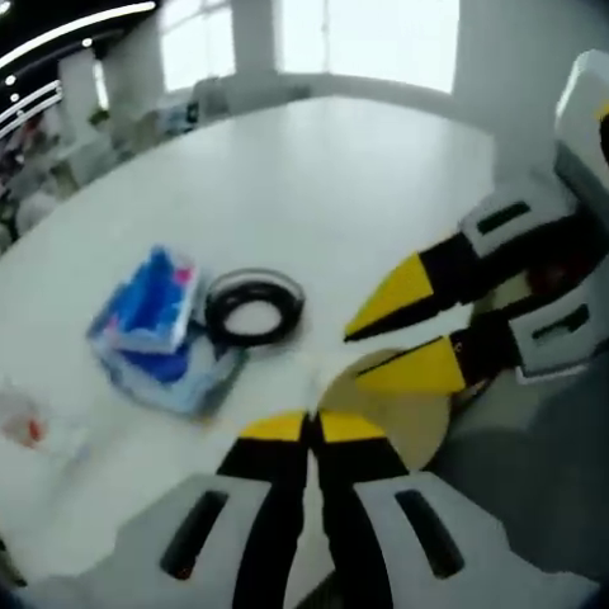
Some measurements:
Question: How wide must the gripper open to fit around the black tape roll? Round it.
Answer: 0.11 metres

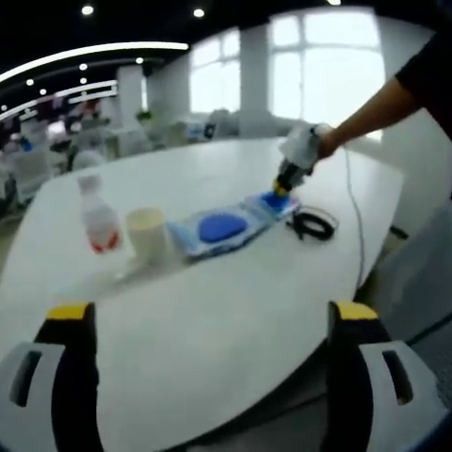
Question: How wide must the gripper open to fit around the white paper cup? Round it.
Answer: 0.06 metres

